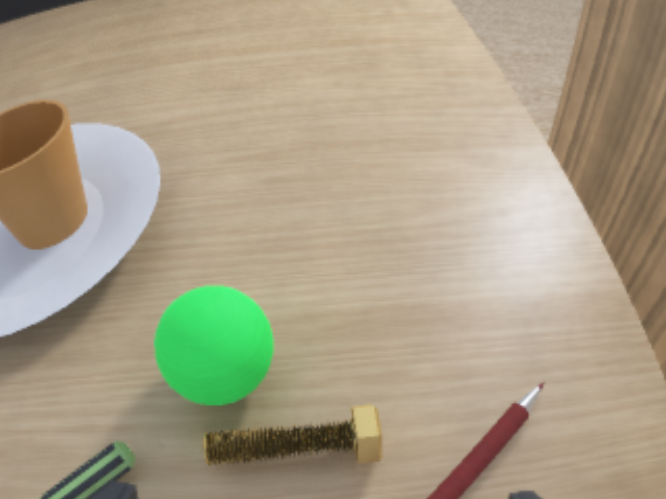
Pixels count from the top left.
> Which is farther from the spot the photo was taken from, the ball seen at (213, 346) or the plate seen at (5, 277)?
plate
> How far away from the viewer does the cup seen at (34, 184) sit? [centimeters] Roughly is fine. Leave out the unit.
30
> Going by depth from the camera, is pixel (350, 198) the nearer one relative to the bolt seen at (300, 439)? Answer yes or no.
no
> Need to know if pixel (242, 23) is further from the camera than pixel (350, 260). Answer yes or no.
yes
> Tell me the distance from the viewpoint to pixel (261, 466). [centimeters] Roughly is fine. Leave out the unit.
24
> Estimate the camera's range to pixel (567, 292). [centimeters] Roughly is fine. Leave out the unit.
31
> Between pixel (163, 198) and pixel (644, 159), which is further from where the shot was taken?
pixel (644, 159)
